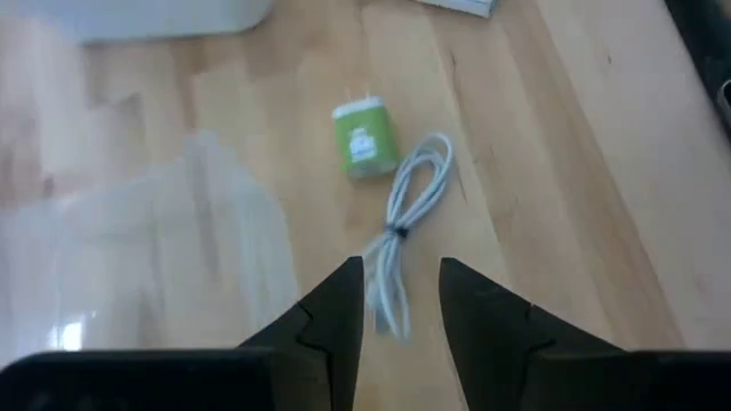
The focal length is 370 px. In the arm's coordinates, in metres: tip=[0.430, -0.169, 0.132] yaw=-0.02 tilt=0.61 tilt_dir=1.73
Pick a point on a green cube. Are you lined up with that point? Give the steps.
Green cube: at (364, 139)
Going straight down, the gripper lands at: (411, 289)
Error right in the picture: about -0.024 m
Error up in the picture: about 0.083 m
Picture right, in the arm's axes = (cos(yaw), sin(yaw)) = (cos(-0.02), sin(-0.02)) = (1.000, -0.020)
Picture up, in the arm's axes = (-sin(yaw), cos(yaw)) = (0.020, 1.000)
Move = error right * picture right + error up * picture up = -0.024 * (1.000, -0.020) + 0.083 * (0.020, 1.000) = (-0.022, 0.083) m
Goal = tip + move = (0.430, -0.169) + (-0.022, 0.083) = (0.408, -0.086) m
Distance to move = sqrt((-0.022)^2 + 0.083^2) = 0.086 m
Lined up (within 0.02 m)? 0.086 >= 0.02, so no
